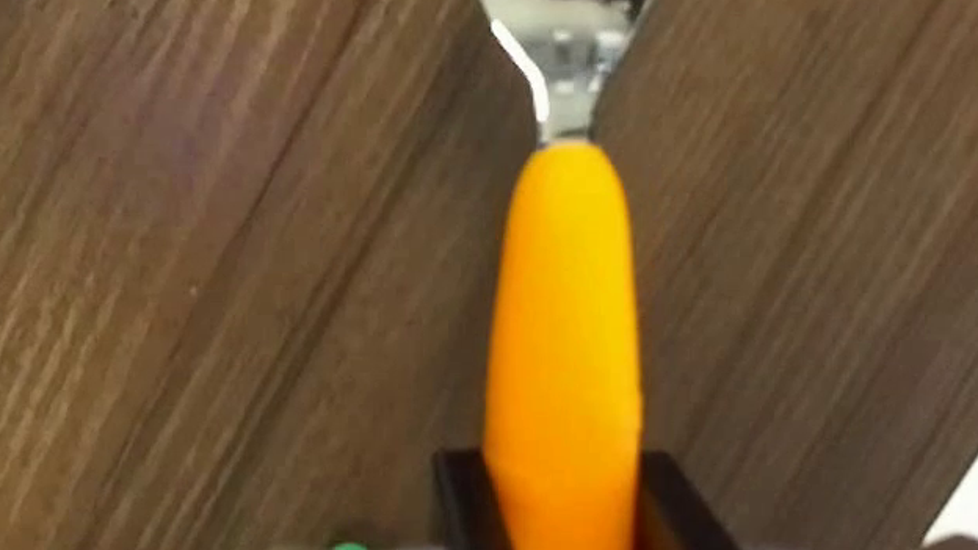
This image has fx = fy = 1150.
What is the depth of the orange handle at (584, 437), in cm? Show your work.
Actual size ≈ 2.2 cm
Opposite edges: (483, 434), (641, 440)
Size in the image = √((641 − 483)² + (440 − 434)²) = 158 px
Depth = focal length × actual size / size in the image = 1150 × 2.2 / 158 = 16.0 cm
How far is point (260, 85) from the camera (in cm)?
20.8
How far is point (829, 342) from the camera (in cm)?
24.7
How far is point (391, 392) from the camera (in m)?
0.231
